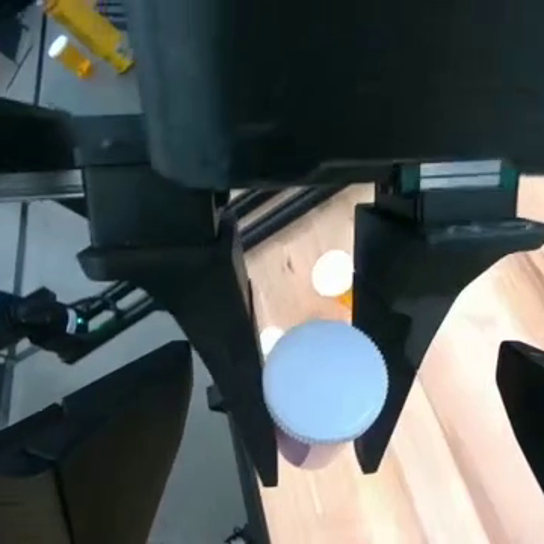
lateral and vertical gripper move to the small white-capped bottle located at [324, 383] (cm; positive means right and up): (-0.6, -0.3)
